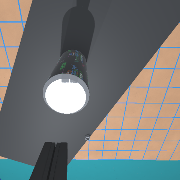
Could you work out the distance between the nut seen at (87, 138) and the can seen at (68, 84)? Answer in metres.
My estimate is 0.266 m.
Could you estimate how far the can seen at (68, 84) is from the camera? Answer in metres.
It's about 0.137 m away.
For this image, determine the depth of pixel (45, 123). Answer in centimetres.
I'd say 33.2 cm.
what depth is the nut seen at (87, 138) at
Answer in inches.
The nut seen at (87, 138) sits about 14.2 in away.
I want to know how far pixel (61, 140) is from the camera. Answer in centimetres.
Somewhere near 36.5 cm.
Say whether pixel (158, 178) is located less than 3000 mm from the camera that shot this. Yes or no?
Yes
